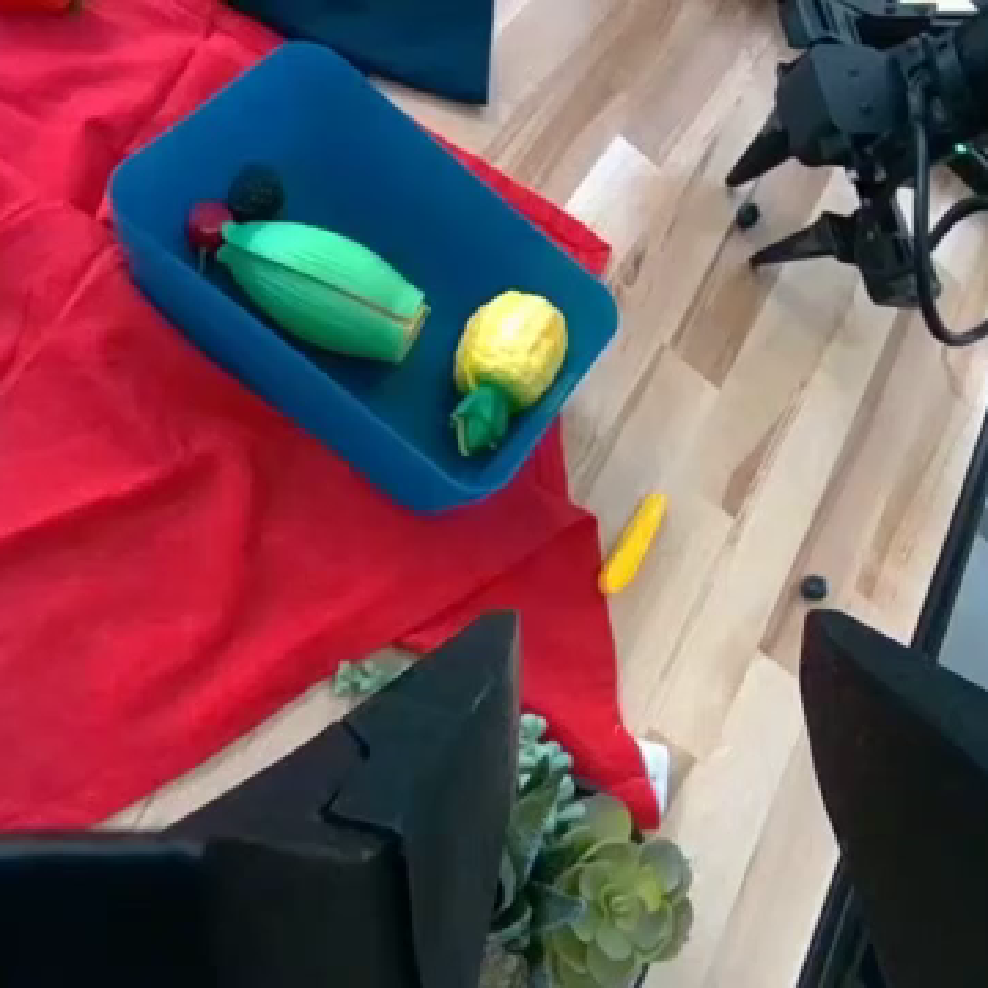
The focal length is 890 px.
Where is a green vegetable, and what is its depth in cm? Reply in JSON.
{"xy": [333, 286], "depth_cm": 37.8}
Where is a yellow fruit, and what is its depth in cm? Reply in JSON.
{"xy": [509, 349], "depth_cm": 40.5}
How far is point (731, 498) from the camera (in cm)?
50.8
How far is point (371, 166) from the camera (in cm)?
41.4
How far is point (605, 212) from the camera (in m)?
0.519
